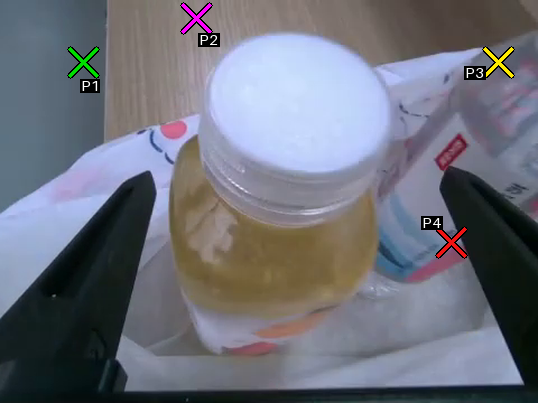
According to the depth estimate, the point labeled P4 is 155 millimetres from the camera.
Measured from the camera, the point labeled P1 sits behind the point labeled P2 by 861 millimetres.
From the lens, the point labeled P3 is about 122 millimetres away.
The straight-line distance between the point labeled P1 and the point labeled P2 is 1064 millimetres.
